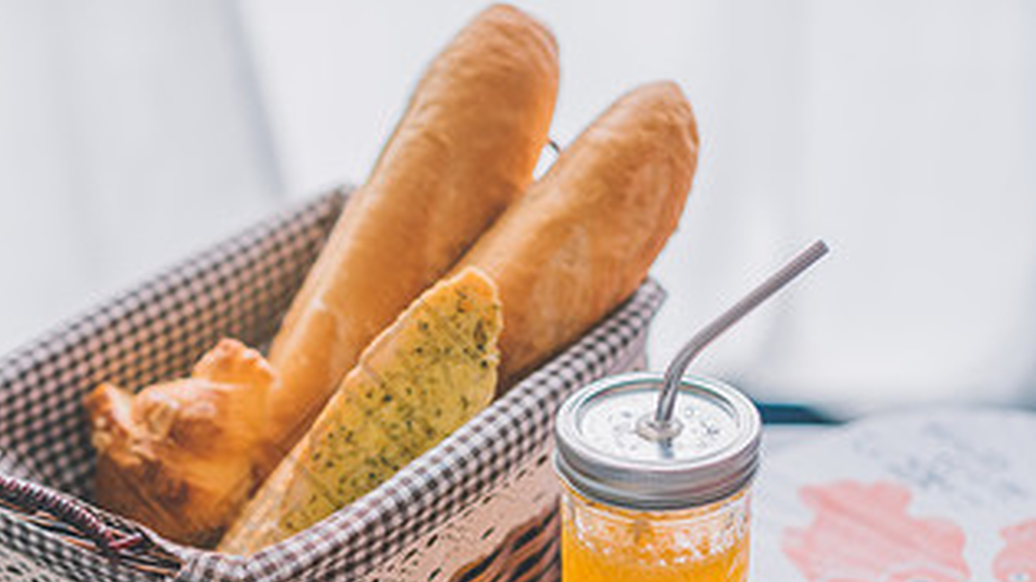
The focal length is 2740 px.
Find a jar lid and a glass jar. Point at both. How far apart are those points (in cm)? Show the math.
Jar lid: pixel (652, 455), depth ≈ 93.6 cm
Glass jar: pixel (652, 567), depth ≈ 95.9 cm
Offset across the image ≈ 3.9 cm
Depth offset = 95.9 - 93.6 = 2.3 cm
Distance = √(offset across the image² + depth offset²) = √(3.9² + 2.3²) = 4.5 cm
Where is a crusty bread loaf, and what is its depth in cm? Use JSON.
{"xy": [590, 225], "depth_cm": 106.4}
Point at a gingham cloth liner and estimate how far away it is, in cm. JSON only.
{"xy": [166, 343], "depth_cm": 115.6}
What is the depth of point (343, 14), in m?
1.343
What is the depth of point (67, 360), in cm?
111.5
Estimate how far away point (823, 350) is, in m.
1.363
